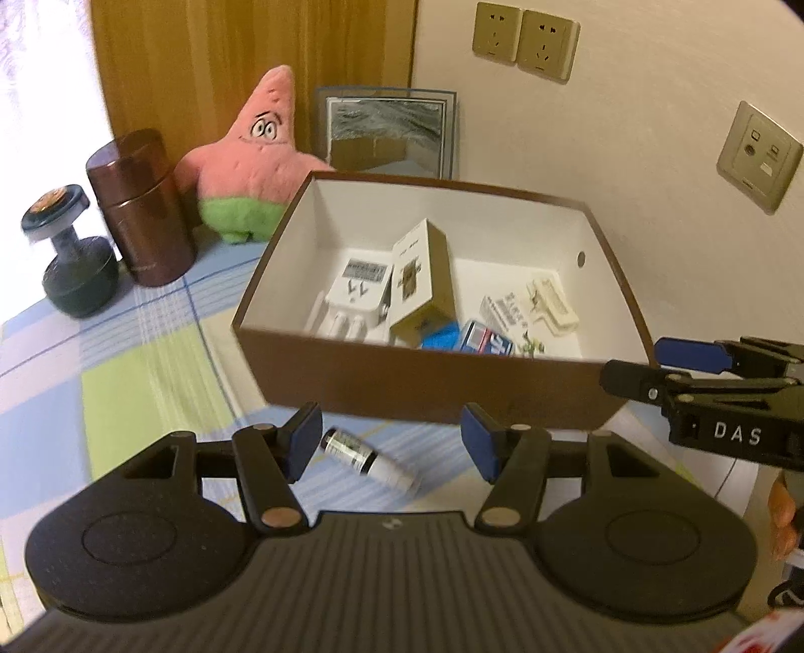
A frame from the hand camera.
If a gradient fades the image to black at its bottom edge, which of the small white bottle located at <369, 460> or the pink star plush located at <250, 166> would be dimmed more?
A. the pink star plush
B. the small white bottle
B
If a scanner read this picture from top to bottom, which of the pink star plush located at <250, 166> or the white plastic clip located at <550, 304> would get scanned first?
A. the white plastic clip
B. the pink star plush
B
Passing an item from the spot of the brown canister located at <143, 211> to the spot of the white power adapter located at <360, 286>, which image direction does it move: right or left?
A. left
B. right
B
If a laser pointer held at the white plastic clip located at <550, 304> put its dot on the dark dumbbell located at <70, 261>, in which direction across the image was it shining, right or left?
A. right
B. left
B
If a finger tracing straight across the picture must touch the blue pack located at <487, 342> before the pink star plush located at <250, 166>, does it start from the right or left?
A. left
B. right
B
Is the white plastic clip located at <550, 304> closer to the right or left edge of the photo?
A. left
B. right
B
